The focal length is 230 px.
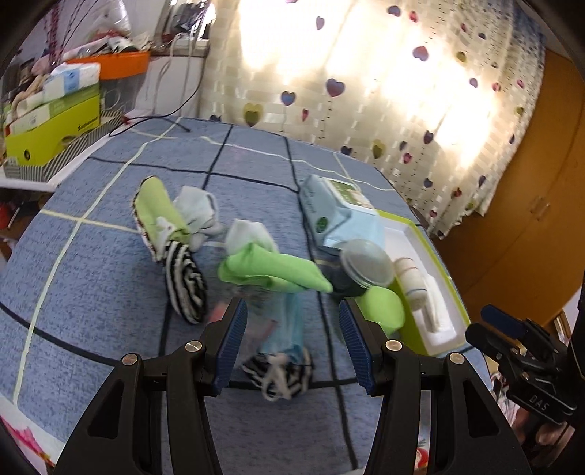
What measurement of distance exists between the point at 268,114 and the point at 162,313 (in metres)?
0.604

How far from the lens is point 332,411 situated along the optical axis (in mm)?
166

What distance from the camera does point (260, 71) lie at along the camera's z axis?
494mm

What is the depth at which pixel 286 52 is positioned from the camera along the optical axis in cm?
46.5

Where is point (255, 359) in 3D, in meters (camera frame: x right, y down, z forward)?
(-0.027, 0.089, 0.157)

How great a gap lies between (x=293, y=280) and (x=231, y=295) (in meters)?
0.077

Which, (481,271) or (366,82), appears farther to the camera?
(481,271)

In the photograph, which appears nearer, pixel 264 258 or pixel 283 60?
pixel 264 258

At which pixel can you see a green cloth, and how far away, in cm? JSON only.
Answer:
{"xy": [271, 270], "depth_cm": 17.9}

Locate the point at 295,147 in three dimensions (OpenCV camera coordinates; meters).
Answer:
(0.013, -0.270, 0.580)

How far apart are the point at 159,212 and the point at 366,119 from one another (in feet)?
2.363

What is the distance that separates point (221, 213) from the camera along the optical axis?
0.999 feet

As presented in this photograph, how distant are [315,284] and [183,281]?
113mm

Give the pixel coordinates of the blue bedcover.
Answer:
(91,292)

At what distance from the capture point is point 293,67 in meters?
0.506

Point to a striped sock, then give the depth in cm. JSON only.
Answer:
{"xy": [185, 285], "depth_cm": 17.5}

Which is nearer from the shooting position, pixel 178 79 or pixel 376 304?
pixel 376 304

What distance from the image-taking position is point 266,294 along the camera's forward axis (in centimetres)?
18.7

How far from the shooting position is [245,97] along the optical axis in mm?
547

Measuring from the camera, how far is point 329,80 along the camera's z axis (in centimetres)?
58.1
